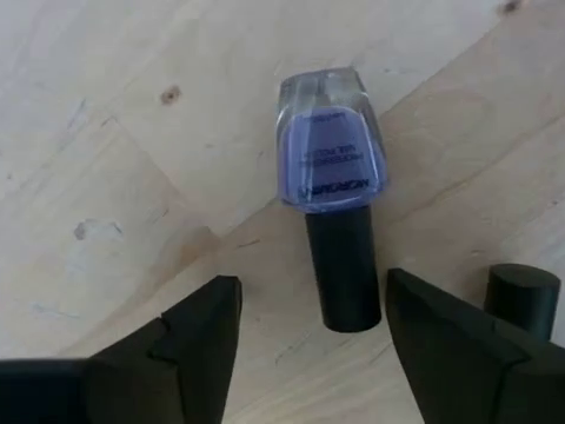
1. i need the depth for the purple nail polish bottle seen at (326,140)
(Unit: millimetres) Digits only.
79
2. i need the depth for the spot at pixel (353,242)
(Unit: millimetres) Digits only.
86
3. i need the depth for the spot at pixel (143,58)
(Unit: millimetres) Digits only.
90
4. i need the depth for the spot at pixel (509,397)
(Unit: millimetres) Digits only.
58
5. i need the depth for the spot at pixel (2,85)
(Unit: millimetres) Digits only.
93
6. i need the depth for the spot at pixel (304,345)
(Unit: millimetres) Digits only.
109
